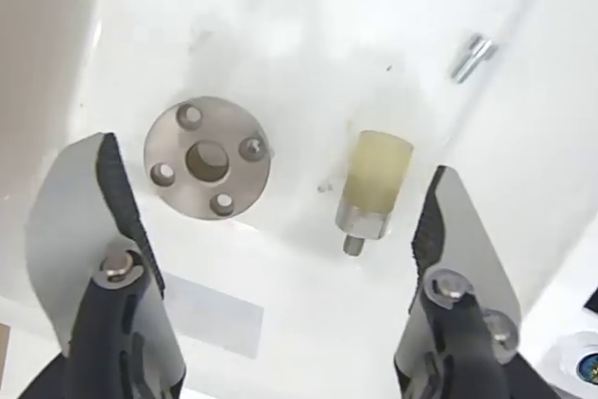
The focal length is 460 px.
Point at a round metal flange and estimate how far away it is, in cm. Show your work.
Location: (205, 151)
Edge pixels: (185, 101), (230, 217)
Apparent span = sqrt((230 - 185)^2 + (217 - 101)^2) = 124 px
Physical span: about 5.3 cm
Depth = focal length * physical span / apparent span = 460 * 5.3 / 124 = 19.7 cm
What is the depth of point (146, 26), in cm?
20.3
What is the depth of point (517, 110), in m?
0.206
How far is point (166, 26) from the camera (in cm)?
20.3
